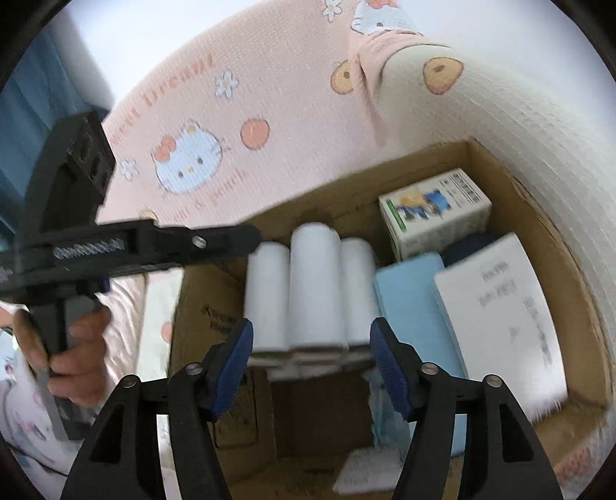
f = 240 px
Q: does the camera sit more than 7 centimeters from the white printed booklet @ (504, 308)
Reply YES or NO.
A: YES
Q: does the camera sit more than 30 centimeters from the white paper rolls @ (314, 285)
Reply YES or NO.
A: NO
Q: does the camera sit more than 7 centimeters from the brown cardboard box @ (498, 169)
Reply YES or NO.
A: YES
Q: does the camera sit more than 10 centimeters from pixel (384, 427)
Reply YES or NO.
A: YES
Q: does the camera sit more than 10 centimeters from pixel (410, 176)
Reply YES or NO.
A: YES
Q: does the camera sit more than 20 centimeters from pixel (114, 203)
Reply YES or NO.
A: YES
